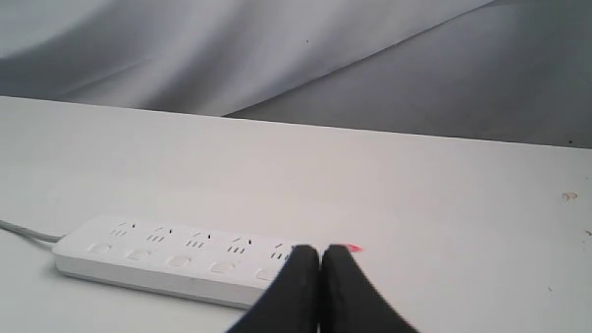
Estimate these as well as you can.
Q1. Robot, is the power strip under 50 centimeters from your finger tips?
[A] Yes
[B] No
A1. [A] Yes

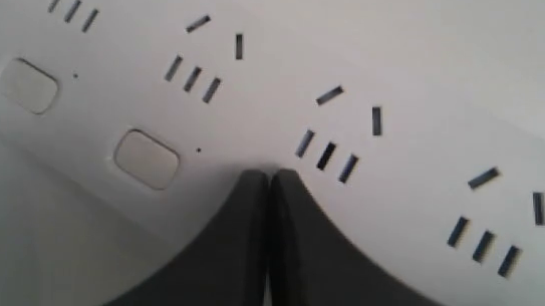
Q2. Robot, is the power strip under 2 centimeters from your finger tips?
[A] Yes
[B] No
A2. [B] No

